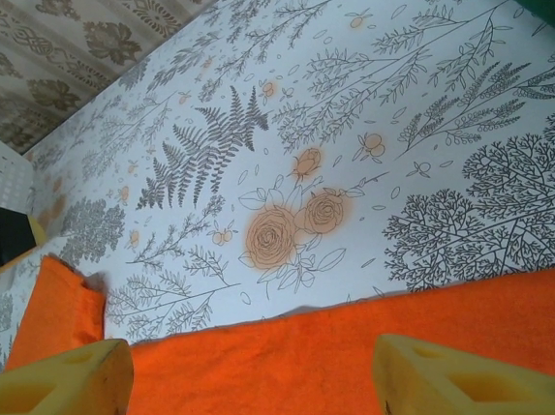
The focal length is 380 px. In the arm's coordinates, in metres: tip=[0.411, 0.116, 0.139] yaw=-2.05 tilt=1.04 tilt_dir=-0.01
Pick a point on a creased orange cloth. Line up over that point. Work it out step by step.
Creased orange cloth: at (287, 379)
Where the gripper would land: (408, 367)
Error right in the image ≈ -0.069 m
Error up in the image ≈ -0.004 m
Image right, in the arm's axes = (cos(yaw), sin(yaw)) = (cos(-2.05), sin(-2.05)) = (-0.461, -0.887)
Image up, in the arm's axes = (-sin(yaw), cos(yaw)) = (0.887, -0.461)
Move = error right × image right + error up × image up = -0.069 × (-0.461, -0.887) + (-0.004) × (0.887, -0.461) = (0.028, 0.063) m
Target = tip + move = (0.411, 0.116) + (0.028, 0.063) = (0.439, 0.179) m
Length of the move = √(0.028² + 0.063²) = 0.069 m
Already lined up (within 0.02 m)? 0.069 ≥ 0.02, so no
